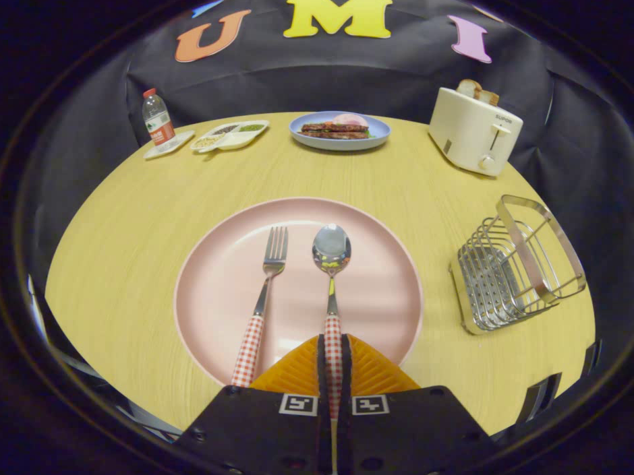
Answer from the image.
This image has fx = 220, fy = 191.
Depth estimate for the round pink plate at column 217, row 279, please.

I'd say 0.179m.

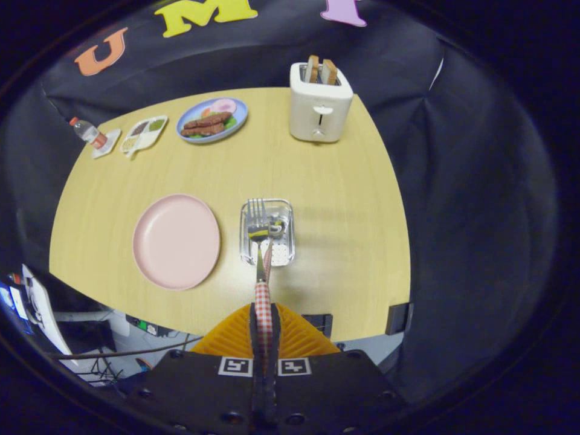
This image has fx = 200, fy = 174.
Depth estimate for the spot at column 235, row 144, please.

I'd say 0.433m.

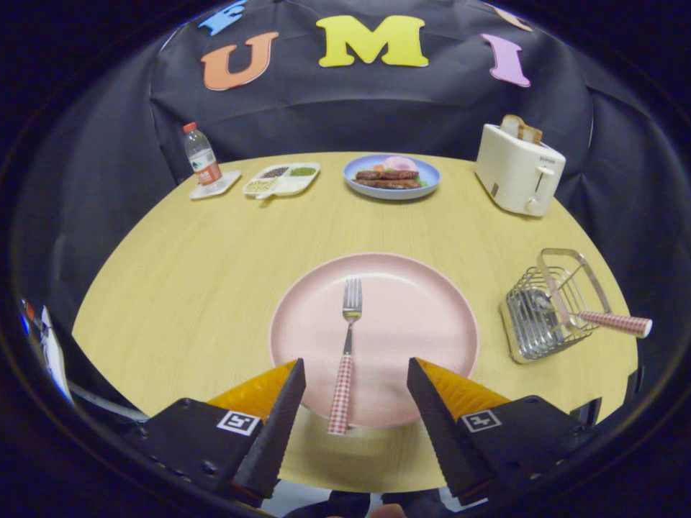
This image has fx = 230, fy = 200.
Depth estimate for the fork at column 346, row 352, please.

I'd say 0.198m.

